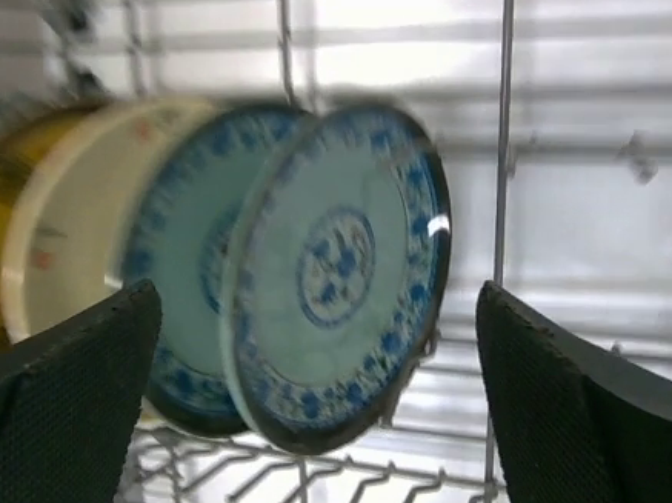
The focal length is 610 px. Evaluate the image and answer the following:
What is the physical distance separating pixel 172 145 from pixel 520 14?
0.600 feet

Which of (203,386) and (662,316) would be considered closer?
(203,386)

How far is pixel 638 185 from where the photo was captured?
30.0 centimetres

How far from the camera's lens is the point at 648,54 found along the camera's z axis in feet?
0.927

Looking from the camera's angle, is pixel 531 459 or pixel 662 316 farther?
pixel 662 316

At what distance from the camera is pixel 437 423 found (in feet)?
1.189

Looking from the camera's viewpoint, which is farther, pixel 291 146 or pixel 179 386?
pixel 179 386

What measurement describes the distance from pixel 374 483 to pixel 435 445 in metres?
0.046

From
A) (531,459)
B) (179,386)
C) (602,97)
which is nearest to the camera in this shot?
(531,459)

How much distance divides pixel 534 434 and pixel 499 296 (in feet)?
0.116

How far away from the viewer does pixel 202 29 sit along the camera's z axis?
33.0cm

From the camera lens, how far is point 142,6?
333 millimetres

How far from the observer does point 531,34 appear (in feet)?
0.958

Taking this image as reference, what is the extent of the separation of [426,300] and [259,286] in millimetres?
110

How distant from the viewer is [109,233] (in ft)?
0.867

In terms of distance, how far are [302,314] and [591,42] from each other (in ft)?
0.626

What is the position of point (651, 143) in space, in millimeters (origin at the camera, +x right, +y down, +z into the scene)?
(155, -53, 293)

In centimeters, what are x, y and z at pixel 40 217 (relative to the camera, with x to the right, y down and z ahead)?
(-11.3, -1.3, 23.0)

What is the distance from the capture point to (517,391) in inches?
4.40

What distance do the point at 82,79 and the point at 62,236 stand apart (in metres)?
0.145

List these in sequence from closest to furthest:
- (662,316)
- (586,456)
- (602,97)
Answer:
(586,456) → (602,97) → (662,316)

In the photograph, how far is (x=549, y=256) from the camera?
0.320 meters

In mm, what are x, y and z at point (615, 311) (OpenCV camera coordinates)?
(148, 32, 320)
